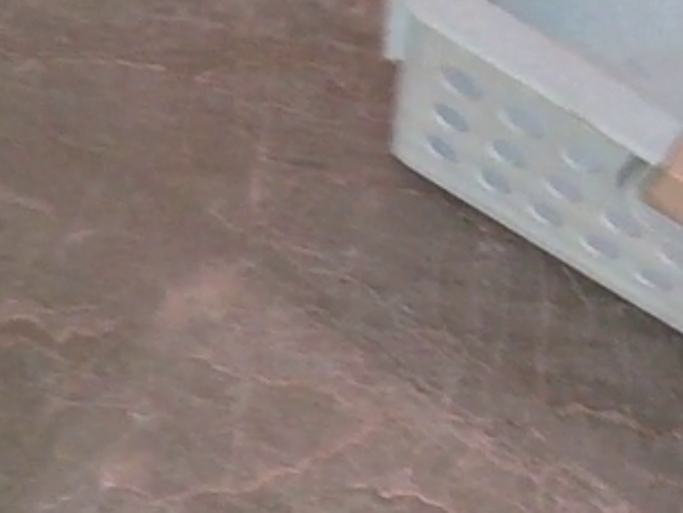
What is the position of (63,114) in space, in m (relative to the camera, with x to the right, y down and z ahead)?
(-0.069, -0.036, 0.232)

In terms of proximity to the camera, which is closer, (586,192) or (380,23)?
(586,192)

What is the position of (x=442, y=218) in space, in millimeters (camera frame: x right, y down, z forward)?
(27, -10, 226)

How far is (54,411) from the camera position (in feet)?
0.674

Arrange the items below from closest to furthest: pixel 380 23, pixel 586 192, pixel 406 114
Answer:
pixel 586 192
pixel 406 114
pixel 380 23

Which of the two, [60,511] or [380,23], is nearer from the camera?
[60,511]

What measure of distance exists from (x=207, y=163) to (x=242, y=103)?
0.020 meters

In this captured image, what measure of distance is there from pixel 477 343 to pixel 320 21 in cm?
10.1

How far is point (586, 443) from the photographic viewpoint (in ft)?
0.677

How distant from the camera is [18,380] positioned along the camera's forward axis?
0.681ft

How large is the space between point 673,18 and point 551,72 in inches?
5.11

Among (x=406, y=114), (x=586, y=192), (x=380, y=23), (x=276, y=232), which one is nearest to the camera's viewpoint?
(x=586, y=192)

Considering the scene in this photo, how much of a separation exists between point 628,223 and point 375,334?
67mm

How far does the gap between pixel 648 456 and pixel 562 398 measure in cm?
2.5

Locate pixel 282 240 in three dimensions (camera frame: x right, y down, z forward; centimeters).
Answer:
(-1.4, -0.4, 22.2)

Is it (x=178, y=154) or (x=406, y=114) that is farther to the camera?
(x=178, y=154)

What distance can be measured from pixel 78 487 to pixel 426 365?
82 millimetres

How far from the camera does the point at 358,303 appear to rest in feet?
0.712

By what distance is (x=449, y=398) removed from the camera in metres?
0.209

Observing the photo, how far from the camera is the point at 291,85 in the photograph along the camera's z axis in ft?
0.782

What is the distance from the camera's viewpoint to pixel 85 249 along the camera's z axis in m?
0.219

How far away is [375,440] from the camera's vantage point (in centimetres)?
20.5

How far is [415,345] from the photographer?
21.4cm
